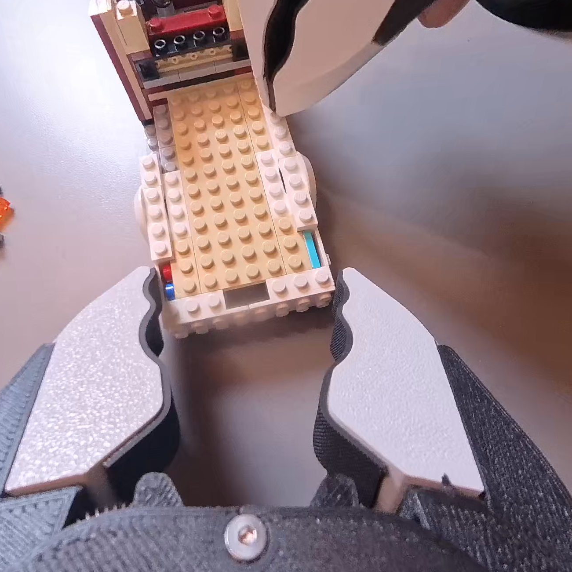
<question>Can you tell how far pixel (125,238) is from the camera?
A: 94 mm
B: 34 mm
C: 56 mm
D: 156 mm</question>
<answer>D</answer>
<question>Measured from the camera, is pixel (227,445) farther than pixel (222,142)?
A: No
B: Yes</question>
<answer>A</answer>
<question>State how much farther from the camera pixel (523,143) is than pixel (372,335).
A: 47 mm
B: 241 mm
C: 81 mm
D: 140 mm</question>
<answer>C</answer>
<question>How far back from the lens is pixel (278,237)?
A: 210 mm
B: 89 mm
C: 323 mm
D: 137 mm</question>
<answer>D</answer>
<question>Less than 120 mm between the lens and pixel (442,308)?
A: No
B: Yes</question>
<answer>A</answer>
